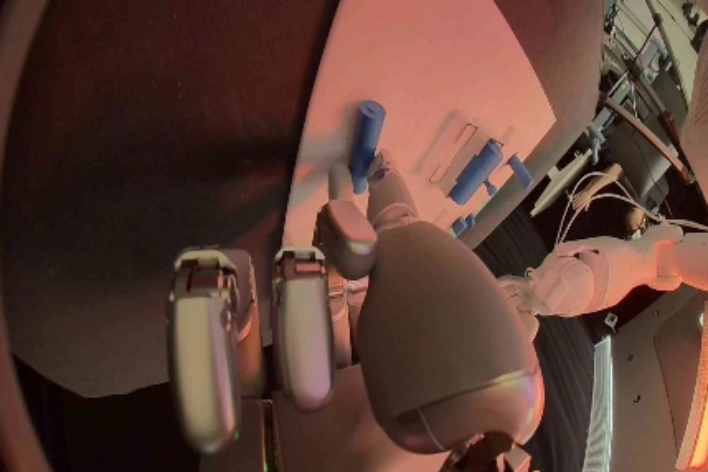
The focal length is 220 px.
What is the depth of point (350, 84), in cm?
10.3
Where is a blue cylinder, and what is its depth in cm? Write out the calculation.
Pixel: (477, 170)
Edge pixels: (452, 199), (500, 147)
Span in the image = √((500 - 452)² + (199 - 147)²) = 71 px
True span ≈ 6.3 cm
Distance = focal length × true span / span in the image = 220 × 6.3 / 71 = 19.5 cm
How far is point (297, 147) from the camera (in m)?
0.117
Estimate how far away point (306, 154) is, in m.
0.119
